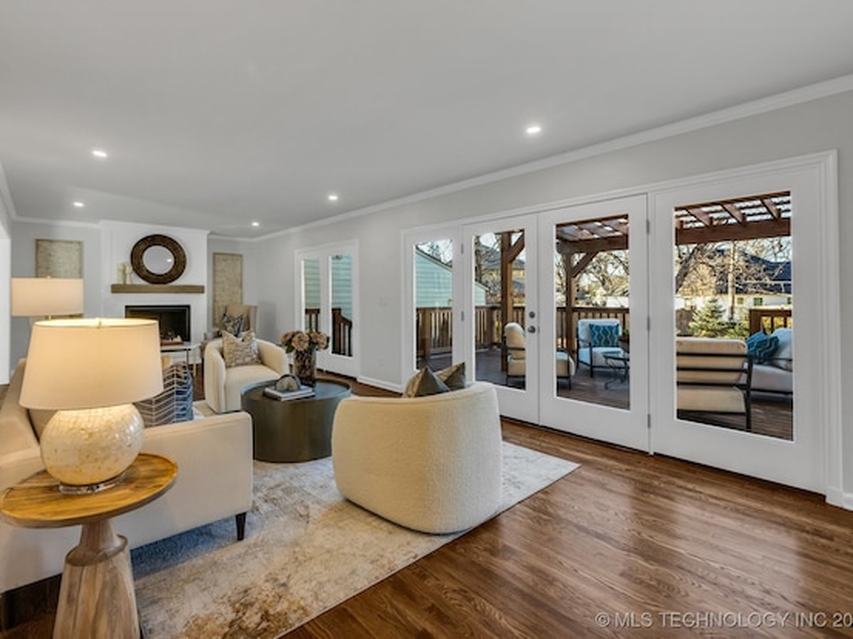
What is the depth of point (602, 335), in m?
3.645
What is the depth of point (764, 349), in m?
2.863
